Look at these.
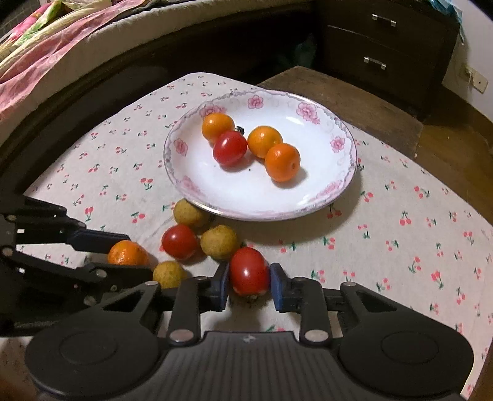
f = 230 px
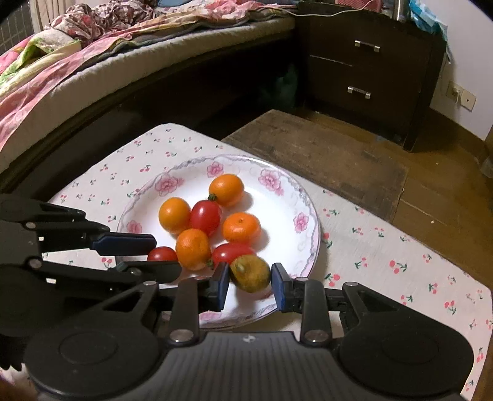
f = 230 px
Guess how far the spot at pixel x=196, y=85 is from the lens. 47.3 centimetres.
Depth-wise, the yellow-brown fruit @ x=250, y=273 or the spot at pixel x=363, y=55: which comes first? The yellow-brown fruit @ x=250, y=273.
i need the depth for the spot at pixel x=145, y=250 17.8 centimetres.
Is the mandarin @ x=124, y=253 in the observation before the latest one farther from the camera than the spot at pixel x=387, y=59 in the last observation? No.
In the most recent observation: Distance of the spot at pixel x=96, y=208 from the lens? 25.3 centimetres.
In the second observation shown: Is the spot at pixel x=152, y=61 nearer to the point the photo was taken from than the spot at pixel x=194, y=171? No.
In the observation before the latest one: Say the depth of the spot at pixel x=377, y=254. 17.2 centimetres.
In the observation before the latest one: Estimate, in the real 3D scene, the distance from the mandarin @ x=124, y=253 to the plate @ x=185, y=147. 12.4 centimetres.
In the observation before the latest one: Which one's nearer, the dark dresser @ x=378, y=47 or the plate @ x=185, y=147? The plate.
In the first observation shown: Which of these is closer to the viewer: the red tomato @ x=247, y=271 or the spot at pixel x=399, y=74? The red tomato @ x=247, y=271.
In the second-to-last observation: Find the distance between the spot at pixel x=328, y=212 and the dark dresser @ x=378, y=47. 85.0 centimetres.
